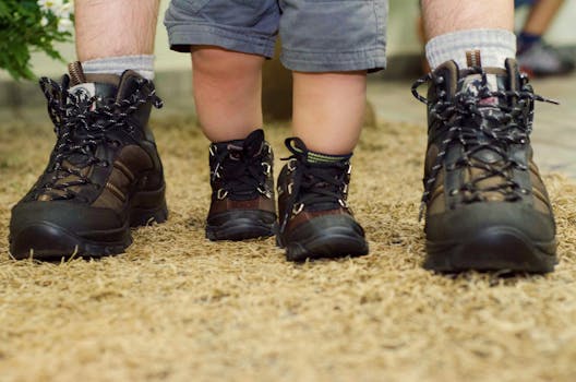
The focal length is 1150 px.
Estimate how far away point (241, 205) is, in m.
1.151
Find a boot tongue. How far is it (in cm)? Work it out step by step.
Pixel: (484, 109)
Endpoints: (478, 50), (489, 198)
Span in pixels = √((489 − 478)² + (198 − 50)²) = 148 px
True span ≈ 13.0 cm
Distance = focal length × true span / span in pixels = 1150 × 13.0 / 148 = 101.0 cm
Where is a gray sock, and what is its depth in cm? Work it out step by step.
Pixel: (470, 43)
Endpoints: (426, 50), (515, 44)
Span in pixels = √((515 − 426)² + (50 − 44)²) = 89 px
True span ≈ 8.0 cm
Distance = focal length × true span / span in pixels = 1150 × 8.0 / 89 = 103.4 cm
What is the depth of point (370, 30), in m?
1.031
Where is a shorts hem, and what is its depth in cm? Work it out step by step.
Pixel: (218, 39)
Endpoints: (168, 34), (273, 46)
Span in pixels = √((273 − 168)² + (46 − 34)²) = 106 px
True span ≈ 10.2 cm
Distance = focal length × true span / span in pixels = 1150 × 10.2 / 106 = 110.7 cm
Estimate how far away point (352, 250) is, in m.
1.026
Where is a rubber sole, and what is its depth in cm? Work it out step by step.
Pixel: (76, 243)
Endpoints: (10, 251), (165, 221)
Span in pixels = √((165 − 10)² + (251 − 221)²) = 158 px
True span ≈ 14.4 cm
Distance = focal length × true span / span in pixels = 1150 × 14.4 / 158 = 104.8 cm
